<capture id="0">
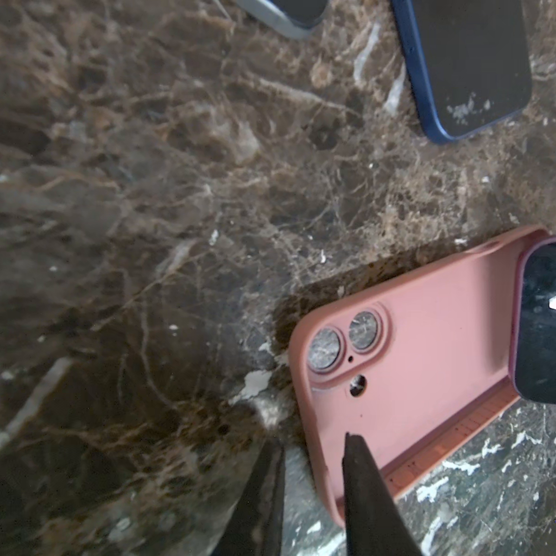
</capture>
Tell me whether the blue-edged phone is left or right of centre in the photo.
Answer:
right
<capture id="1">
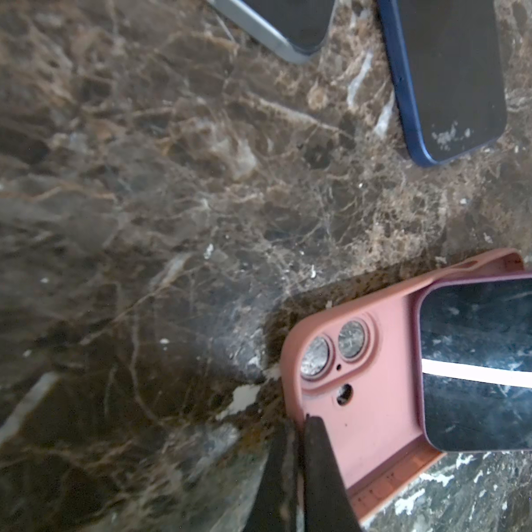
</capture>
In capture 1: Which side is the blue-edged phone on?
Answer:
right
